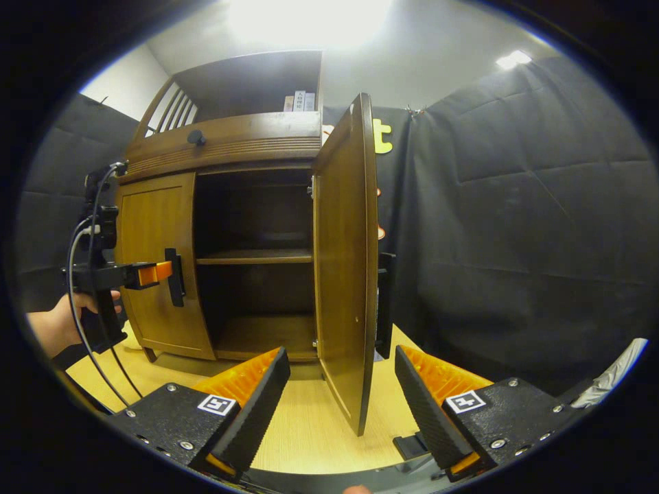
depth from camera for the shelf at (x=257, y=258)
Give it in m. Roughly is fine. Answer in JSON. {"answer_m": 0.38}
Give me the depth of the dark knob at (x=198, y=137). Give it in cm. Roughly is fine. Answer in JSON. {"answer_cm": 32}
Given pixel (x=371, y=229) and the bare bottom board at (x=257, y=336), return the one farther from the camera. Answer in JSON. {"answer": "bare bottom board at (x=257, y=336)"}
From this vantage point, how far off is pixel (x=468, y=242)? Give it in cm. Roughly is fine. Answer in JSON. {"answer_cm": 66}
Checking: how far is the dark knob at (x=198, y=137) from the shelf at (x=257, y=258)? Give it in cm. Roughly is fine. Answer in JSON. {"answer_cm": 30}
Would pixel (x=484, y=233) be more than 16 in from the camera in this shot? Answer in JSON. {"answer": true}
